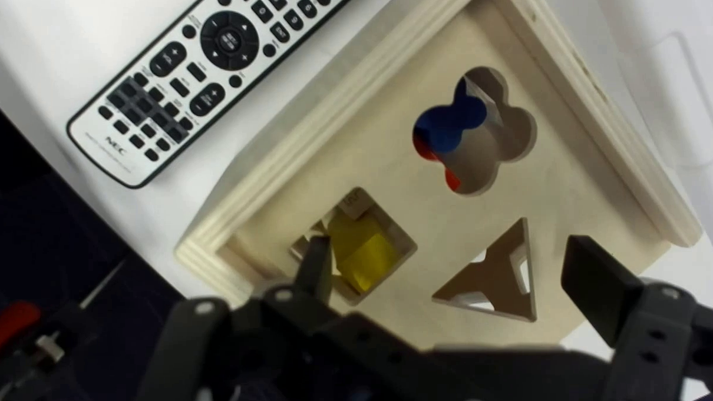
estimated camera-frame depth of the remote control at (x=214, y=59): 22.3 centimeters
